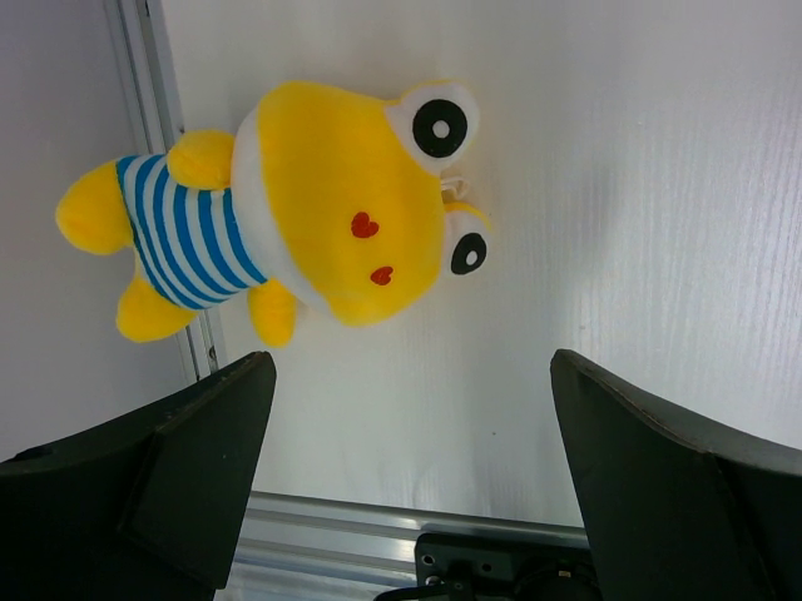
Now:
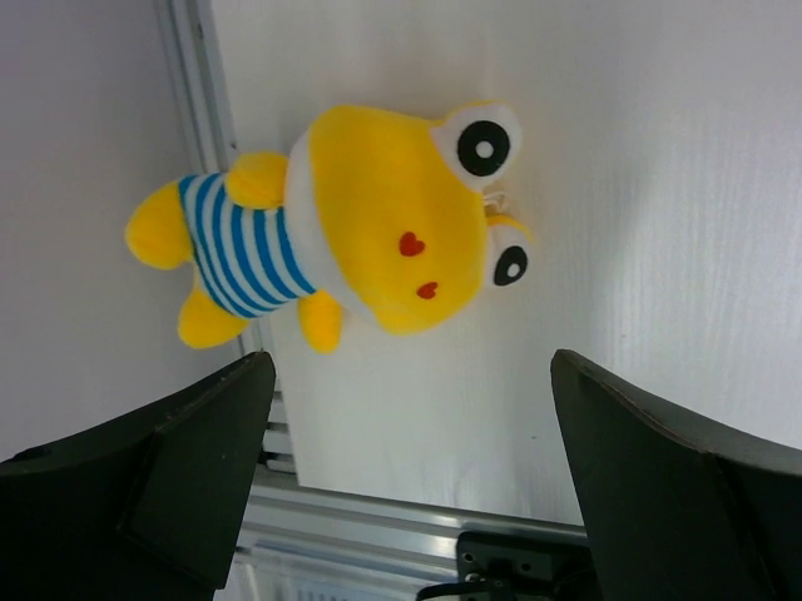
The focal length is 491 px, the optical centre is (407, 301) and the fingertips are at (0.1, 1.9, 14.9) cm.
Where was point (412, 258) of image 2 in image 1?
[366, 240]
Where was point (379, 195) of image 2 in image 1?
[331, 174]
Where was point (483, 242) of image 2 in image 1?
[440, 227]
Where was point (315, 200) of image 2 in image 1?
[264, 180]
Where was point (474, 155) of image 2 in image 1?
[430, 135]
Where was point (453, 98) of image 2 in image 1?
[408, 78]
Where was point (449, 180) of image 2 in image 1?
[405, 162]
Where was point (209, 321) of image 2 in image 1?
[152, 312]
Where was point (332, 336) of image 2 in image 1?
[285, 328]
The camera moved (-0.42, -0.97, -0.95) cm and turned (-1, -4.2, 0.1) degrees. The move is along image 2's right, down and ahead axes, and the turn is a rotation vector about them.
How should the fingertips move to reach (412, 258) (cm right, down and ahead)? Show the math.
Same point in image 1: (366, 240)
Lens distortion: small
With the camera's turn undone = (366, 240) rotated by (1, 4.2, -0.1) degrees = (402, 232)
Parallax in y = 232 - 258 = -26 px
Pixels from centre = 232 - 301 = -69 px
Depth = (focal length · move down - pixels from centre · move ahead) / parallax = (491 · (-0.97) - (-69) · (-0.95)) / (-26) = (-476.27 - 65.55) / (-26) = -541.82 / (-26) = 20.8 cm
Right of the camera = (x - centre x) · depth / focal length = (412 - 407) · 20.8 / 491 = 0.2 cm
Down from the camera = (y - centre y) · depth / focal length = (258 - 301) · 20.8 / 491 = -1.8 cm
From the fingertips = (right, down, depth) - fingertips = (0.2, -1.8, 20.8) - (0.1, 1.9, 14.9) = (0.1, -3.7, 5.9) cm
Is that point where the fingertips would close? no
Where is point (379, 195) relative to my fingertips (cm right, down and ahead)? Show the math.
Same point in image 1: (331, 174)
Lens distortion: small
With the camera's turn undone = (331, 174) rotated by (1, 4.2, -0.1) degrees = (367, 166)
Parallax in y = 166 - 195 = -29 px
Pixels from centre = 166 - 301 = -135 px
Depth = (focal length · move down - pixels from centre · move ahead) / parallax = (491 · (-0.97) - (-135) · (-0.95)) / (-29) = (-476.27 - 128.25) / (-29) = -604.52 / (-29) = 20.8 cm
Right of the camera = (x - centre x) · depth / focal length = (379 - 407) · 20.8 / 491 = -1.2 cm
Down from the camera = (y - centre y) · depth / focal length = (195 - 301) · 20.8 / 491 = -4.5 cm
From the fingertips = (right, down, depth) - fingertips = (-1.2, -4.5, 20.8) - (0.1, 1.9, 14.9) = (-1.3, -6.4, 5.9) cm
Is that point where the fingertips would close? no
